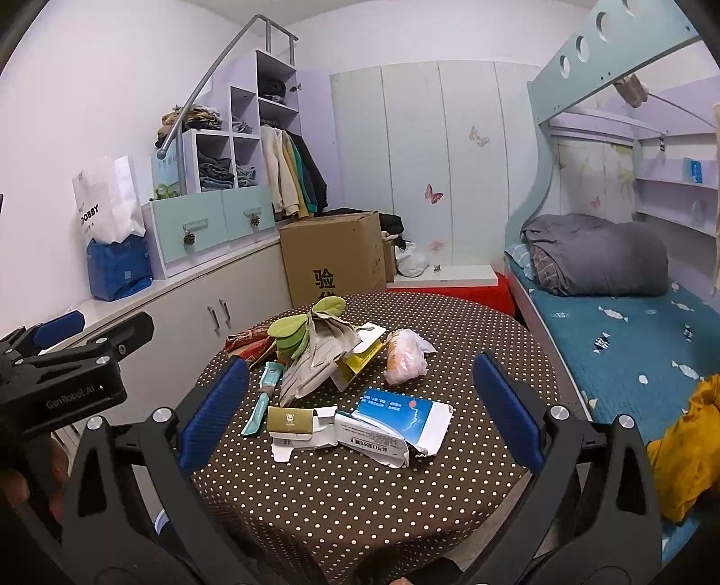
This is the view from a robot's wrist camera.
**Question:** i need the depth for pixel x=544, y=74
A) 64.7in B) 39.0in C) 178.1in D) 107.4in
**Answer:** B)

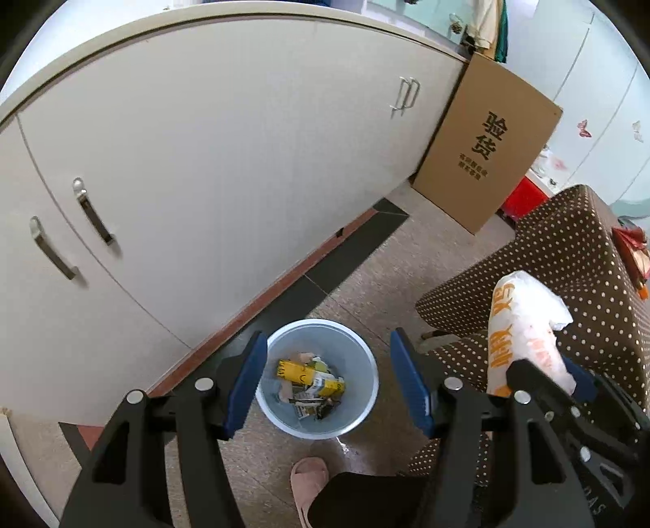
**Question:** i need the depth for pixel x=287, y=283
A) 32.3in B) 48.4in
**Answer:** A)

